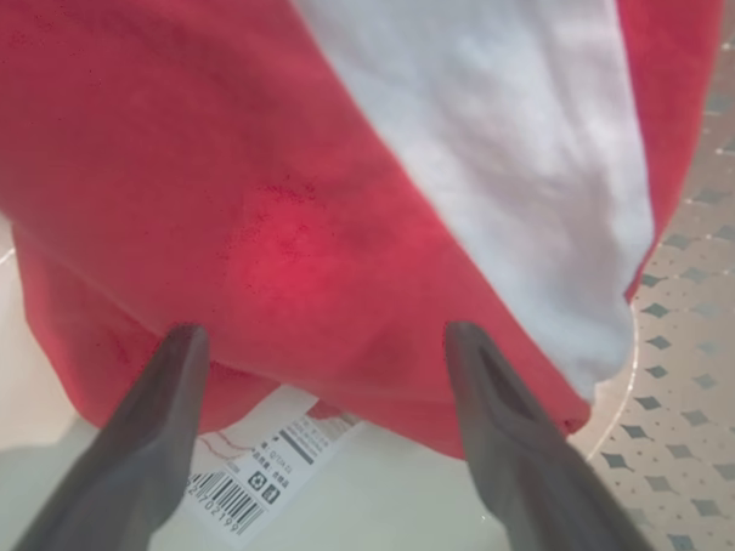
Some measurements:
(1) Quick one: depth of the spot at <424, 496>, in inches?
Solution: 7.5
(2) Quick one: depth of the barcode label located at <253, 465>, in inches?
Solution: 7.0
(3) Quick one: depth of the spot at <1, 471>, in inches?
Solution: 6.9
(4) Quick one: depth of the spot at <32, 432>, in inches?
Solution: 7.0
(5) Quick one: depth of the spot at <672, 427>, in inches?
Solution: 6.2
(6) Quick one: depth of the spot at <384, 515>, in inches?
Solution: 7.4
